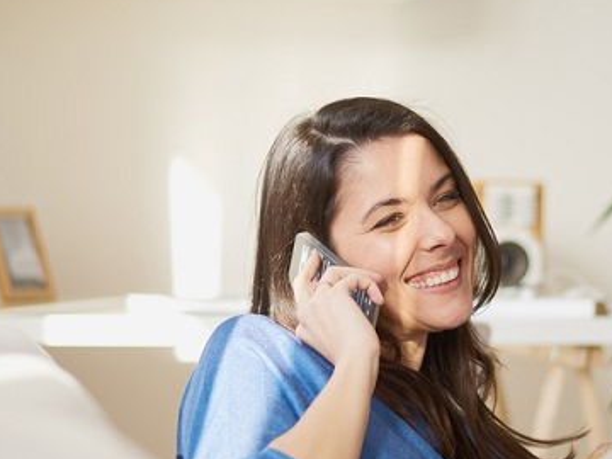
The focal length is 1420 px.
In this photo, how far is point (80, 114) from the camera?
3.91 meters

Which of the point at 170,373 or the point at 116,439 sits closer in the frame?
the point at 116,439

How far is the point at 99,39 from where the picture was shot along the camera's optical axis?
154 inches

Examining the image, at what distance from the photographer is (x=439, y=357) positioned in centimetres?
190

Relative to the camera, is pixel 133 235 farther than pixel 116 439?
Yes

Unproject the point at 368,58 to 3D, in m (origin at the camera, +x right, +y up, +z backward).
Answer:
(0.18, 0.49, -4.04)

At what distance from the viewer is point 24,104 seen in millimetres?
3881

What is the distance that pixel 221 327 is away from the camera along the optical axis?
63.5 inches

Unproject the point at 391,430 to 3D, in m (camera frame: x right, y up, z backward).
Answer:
(0.09, -0.22, -1.56)

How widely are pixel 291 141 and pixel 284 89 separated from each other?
2.20 m

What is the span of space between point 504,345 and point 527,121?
896 mm

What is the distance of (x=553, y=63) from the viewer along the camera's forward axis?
4.13 meters

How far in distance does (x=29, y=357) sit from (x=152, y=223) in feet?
9.30

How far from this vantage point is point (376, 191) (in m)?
1.75

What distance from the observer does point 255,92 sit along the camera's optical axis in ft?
13.1

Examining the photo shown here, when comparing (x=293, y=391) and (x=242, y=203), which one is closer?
(x=293, y=391)

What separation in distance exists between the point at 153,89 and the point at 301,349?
2.46 metres

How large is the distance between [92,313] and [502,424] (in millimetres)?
1478

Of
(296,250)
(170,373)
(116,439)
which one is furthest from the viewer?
(170,373)

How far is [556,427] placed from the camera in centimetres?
397

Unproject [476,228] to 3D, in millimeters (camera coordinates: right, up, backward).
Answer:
(223, 1, -1842)

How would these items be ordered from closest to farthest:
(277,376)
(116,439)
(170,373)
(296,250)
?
(116,439) < (277,376) < (296,250) < (170,373)

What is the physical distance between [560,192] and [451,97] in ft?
1.41
